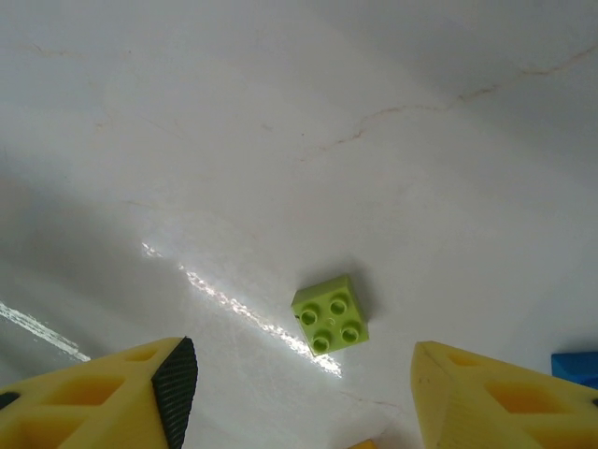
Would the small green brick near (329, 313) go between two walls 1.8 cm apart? no
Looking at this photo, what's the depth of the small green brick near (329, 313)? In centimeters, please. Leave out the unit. 18.9
